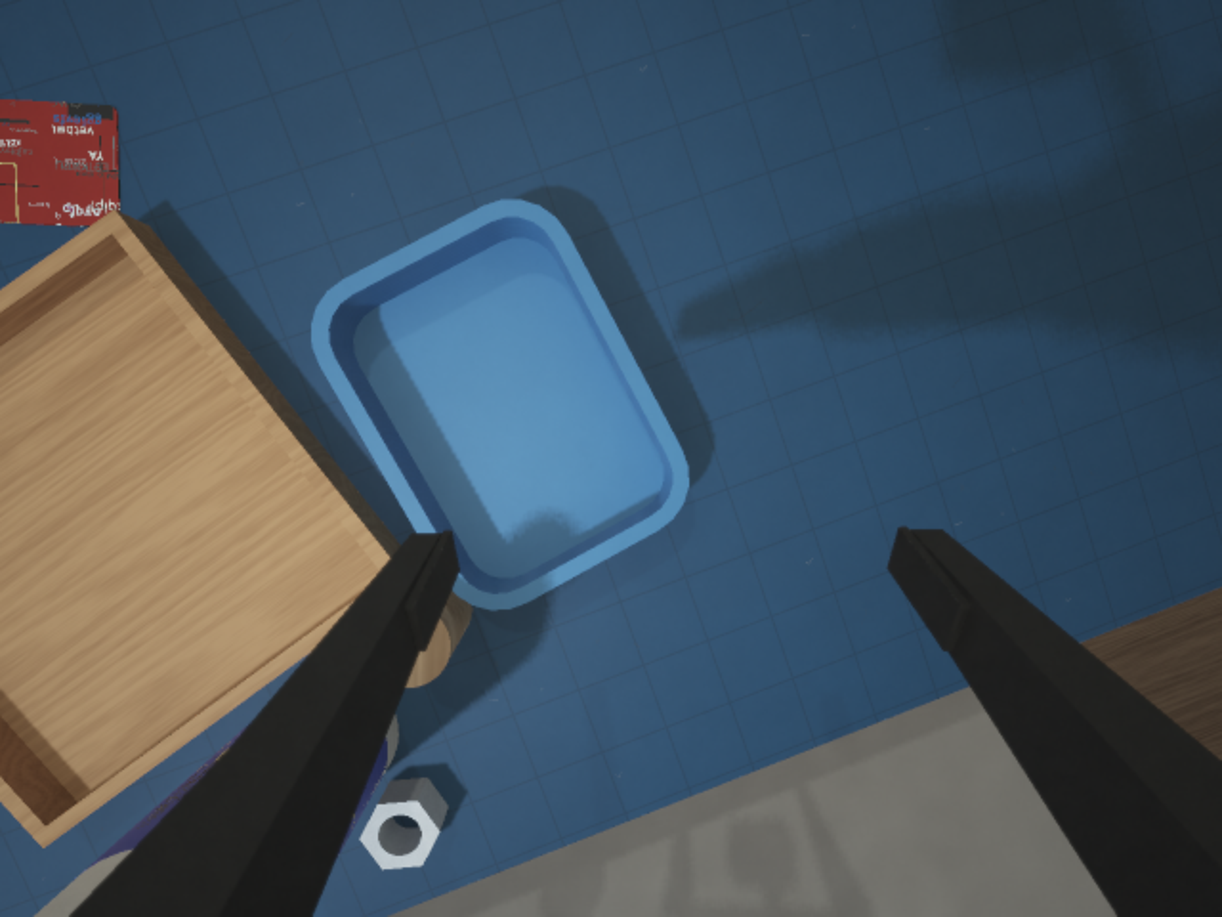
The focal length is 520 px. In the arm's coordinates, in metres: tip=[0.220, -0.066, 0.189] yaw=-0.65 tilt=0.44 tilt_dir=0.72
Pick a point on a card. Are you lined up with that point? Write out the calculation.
Card: at (58, 163)
Going straight down, the gripper lands at: (622, 487)
Error right in the picture ≈ -0.253 m
Error up in the picture ≈ 0.152 m
Picture right, in the arm's axes = (cos(yaw), sin(yaw)) = (cos(-0.65), sin(-0.65)) = (0.796, -0.605)
Picture up, in the arm's axes = (-sin(yaw), cos(yaw)) = (0.605, 0.796)
Move = error right × picture right + error up × picture up = -0.253 × (0.796, -0.605) + 0.152 × (0.605, 0.796) = (-0.109, 0.274) m
New position = tip + move = (0.220, -0.066) + (-0.109, 0.274) = (0.111, 0.208) m
Length of the move = √((-0.109)² + 0.274²) = 0.295 m
Lined up (within 0.02 m)? 0.295 ≥ 0.02, so no
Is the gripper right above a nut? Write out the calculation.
Nut: at (398, 837)
Going straight down, the gripper lands at: (622, 487)
Error right in the picture ≈ -0.112 m
Error up in the picture ≈ -0.170 m
Picture right, in the arm's axes = (cos(yaw), sin(yaw)) = (cos(-0.65), sin(-0.65)) = (0.796, -0.605)
Picture up, in the arm's axes = (-sin(yaw), cos(yaw)) = (0.605, 0.796)
Move = error right × picture right + error up × picture up = -0.112 × (0.796, -0.605) + (-0.170) × (0.605, 0.796) = (-0.192, -0.068) m
New position = tip + move = (0.220, -0.066) + (-0.192, -0.068) = (0.028, -0.134) m
Length of the move = √((-0.192)² + (-0.068)²) = 0.204 m
Lined up (within 0.02 m)? 0.204 ≥ 0.02, so no
